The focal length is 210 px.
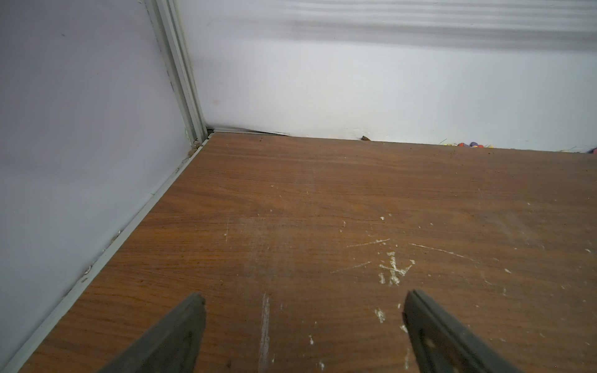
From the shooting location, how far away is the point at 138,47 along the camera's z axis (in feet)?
1.040

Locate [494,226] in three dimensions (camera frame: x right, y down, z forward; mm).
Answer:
(248, 51, 267)

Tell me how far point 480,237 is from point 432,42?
1.008ft

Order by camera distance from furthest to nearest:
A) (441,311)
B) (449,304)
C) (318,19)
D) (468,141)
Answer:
(468,141)
(318,19)
(449,304)
(441,311)

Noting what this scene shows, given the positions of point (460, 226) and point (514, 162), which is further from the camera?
point (514, 162)

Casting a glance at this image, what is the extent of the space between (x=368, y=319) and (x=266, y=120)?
383 millimetres

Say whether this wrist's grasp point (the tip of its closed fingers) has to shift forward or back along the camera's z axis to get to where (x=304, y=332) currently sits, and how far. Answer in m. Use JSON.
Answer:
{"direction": "forward", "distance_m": 0.082}

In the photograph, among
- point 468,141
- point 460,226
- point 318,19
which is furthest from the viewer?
point 468,141

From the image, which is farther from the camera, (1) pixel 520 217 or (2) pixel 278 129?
(2) pixel 278 129

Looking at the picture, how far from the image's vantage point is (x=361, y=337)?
0.575 feet

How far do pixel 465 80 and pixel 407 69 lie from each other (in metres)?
0.111

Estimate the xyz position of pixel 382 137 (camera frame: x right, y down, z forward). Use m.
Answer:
(0.177, -0.094, 0.453)

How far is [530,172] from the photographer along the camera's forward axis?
13.94 inches

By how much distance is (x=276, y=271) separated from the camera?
0.217 metres

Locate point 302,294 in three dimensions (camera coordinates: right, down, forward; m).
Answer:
(0.002, 0.099, 0.200)

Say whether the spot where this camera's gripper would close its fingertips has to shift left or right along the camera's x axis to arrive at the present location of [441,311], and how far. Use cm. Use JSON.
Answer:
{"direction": "right", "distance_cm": 5.2}

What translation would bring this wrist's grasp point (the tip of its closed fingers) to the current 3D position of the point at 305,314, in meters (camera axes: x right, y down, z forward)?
(0.005, 0.059, 0.092)

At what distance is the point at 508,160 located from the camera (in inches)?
15.00

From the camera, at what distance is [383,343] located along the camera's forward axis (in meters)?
0.172

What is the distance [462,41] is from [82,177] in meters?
0.589

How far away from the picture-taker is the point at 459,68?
1.232 feet

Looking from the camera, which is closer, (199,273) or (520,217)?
(199,273)

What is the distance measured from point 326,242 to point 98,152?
1.007ft

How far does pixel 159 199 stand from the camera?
0.295 m

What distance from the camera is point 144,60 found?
330 mm

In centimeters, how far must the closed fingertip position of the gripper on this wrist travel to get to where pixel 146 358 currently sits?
5.7

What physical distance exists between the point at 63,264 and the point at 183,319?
27.1 cm
